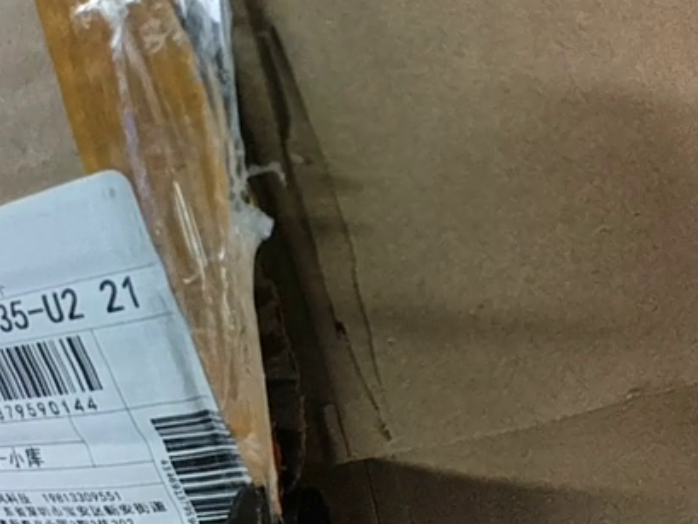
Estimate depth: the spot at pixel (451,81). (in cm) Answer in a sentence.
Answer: From the viewpoint of this photo, the spot at pixel (451,81) is 8 centimeters away.
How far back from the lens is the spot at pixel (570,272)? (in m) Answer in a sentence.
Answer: From the viewpoint of this photo, the spot at pixel (570,272) is 0.08 meters away.
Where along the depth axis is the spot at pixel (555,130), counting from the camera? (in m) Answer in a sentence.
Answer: The depth of the spot at pixel (555,130) is 0.08 meters.
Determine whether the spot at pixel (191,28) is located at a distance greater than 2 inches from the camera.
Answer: yes
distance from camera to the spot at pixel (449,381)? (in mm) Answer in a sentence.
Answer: The distance between the lens and the spot at pixel (449,381) is 89 millimeters.
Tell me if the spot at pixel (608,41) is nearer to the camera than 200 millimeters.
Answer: yes
